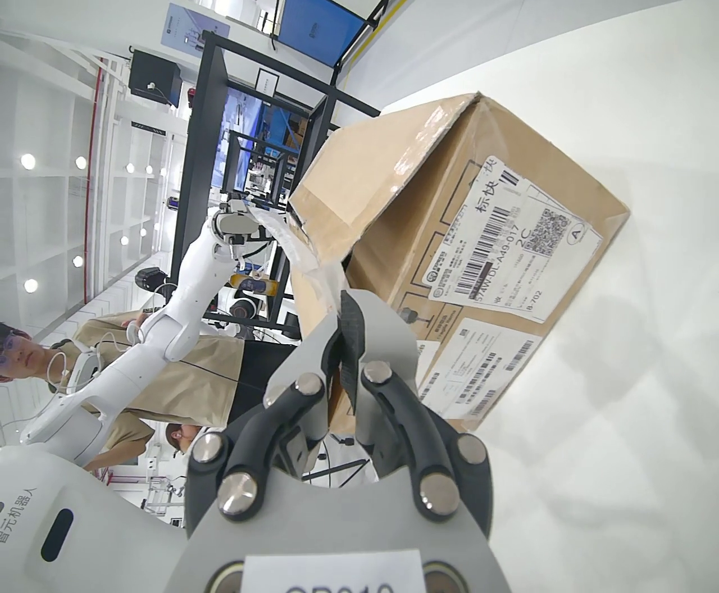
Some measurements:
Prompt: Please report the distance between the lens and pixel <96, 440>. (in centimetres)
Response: 44.8 cm from the camera.

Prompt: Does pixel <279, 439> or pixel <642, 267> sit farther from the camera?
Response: It would be pixel <642, 267>.

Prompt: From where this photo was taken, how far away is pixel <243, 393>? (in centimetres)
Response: Depth: 92.0 cm.

